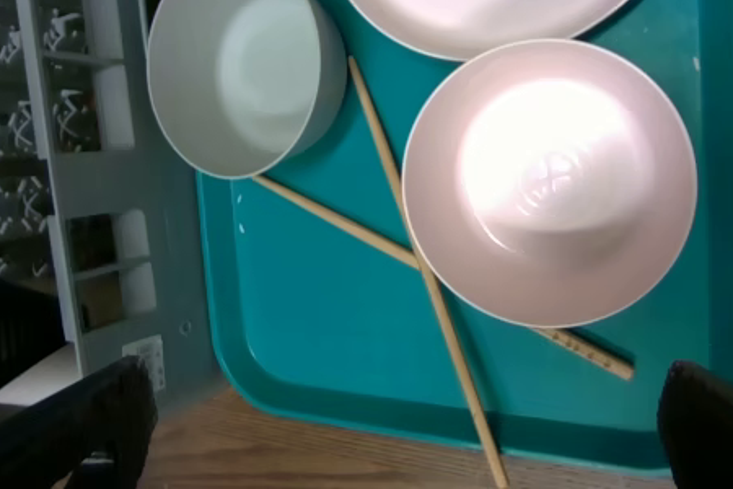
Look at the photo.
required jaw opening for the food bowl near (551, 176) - 0.119 metres.
